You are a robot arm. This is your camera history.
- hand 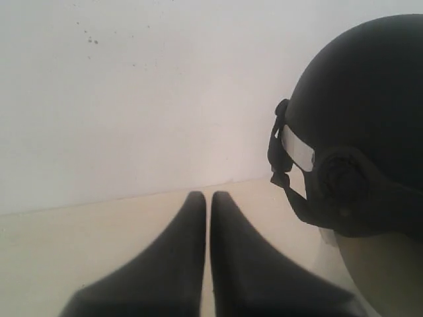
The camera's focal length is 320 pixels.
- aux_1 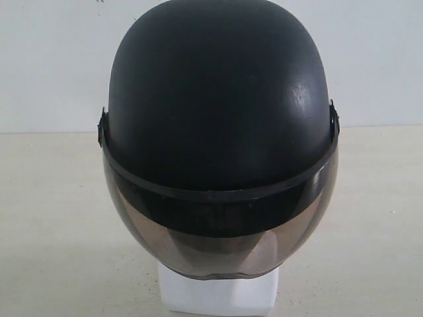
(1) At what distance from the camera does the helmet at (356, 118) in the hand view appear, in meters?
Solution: 0.182 m
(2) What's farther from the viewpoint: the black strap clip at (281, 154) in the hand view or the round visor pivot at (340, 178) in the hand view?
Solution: the black strap clip
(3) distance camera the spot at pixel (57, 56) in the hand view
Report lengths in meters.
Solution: 0.533 m
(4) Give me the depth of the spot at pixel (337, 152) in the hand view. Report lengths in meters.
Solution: 0.188 m
